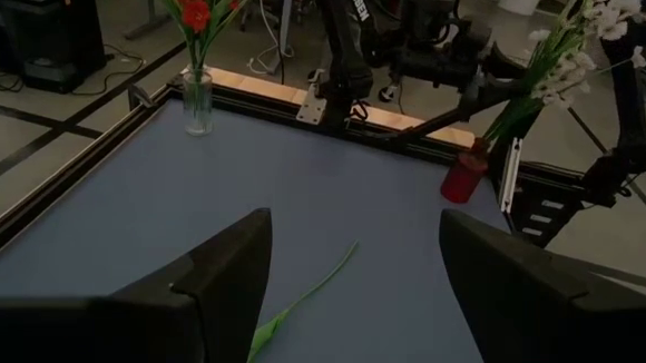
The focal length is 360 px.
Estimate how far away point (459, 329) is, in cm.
48.1
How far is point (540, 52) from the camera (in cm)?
53.0
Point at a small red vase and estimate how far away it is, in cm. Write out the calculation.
Position in the image: (466, 173)
Edge pixels: (450, 199), (485, 141)
Size in the image = √((485 - 450)² + (199 - 141)²) = 68 px
Actual size ≈ 12.7 cm
Distance = focal length · actual size / size in the image = 360 · 12.7 / 68 = 67.2 cm
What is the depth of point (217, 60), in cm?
288.1
